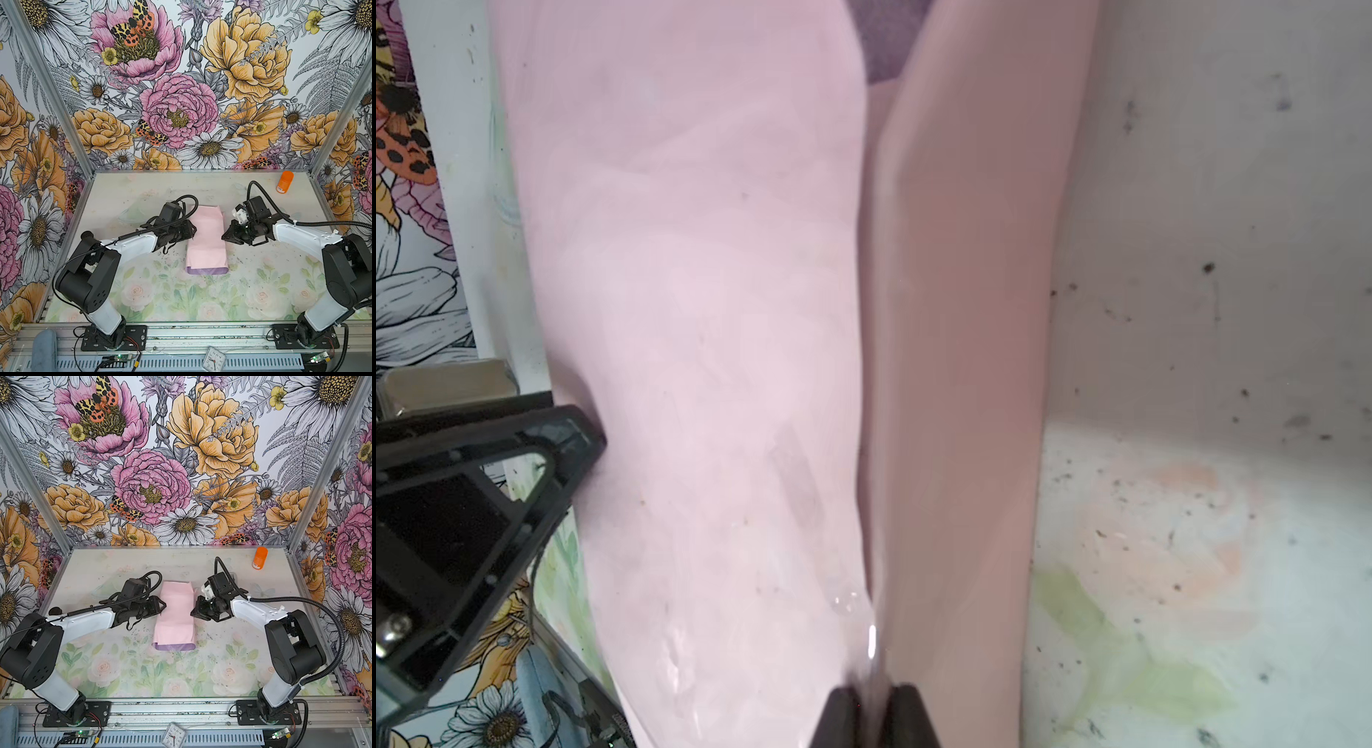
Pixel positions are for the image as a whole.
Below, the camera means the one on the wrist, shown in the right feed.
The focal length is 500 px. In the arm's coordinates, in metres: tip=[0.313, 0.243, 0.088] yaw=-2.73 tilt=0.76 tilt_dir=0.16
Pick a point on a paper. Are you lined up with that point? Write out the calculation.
Paper: pixel (698, 266)
Spot straight below the gripper: (1034, 554)
Gap right in the picture ≈ -0.030 m
Gap up in the picture ≈ 0.075 m
Picture right, in the arm's axes = (cos(yaw), sin(yaw)) = (cos(-2.73), sin(-2.73)) = (-0.916, -0.400)
Picture up, in the arm's axes = (-sin(yaw), cos(yaw)) = (0.400, -0.916)
Move = gap right · picture right + gap up · picture up = -0.030 · (-0.916, -0.400) + 0.075 · (0.400, -0.916) = (0.057, -0.057) m
New position = tip + move = (0.313, 0.243) + (0.057, -0.057) = (0.370, 0.186) m
Length of the move = √(0.057² + (-0.057)²) = 0.081 m
Lined up (within 0.02 m)? 0.081 ≥ 0.02, so no
